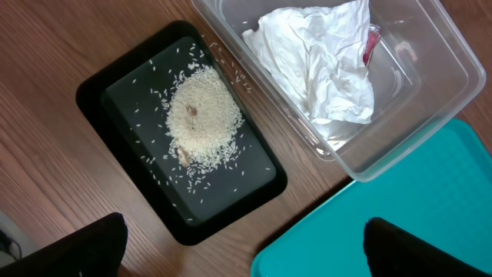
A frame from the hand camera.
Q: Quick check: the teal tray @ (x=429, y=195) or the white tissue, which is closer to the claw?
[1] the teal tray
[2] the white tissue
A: [2] the white tissue
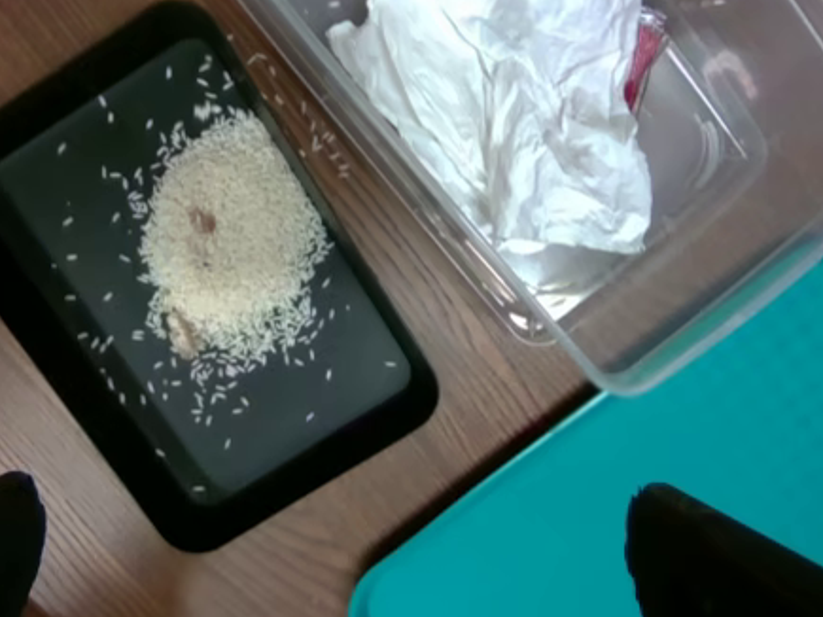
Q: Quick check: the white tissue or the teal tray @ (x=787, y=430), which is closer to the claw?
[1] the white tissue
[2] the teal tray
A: [1] the white tissue
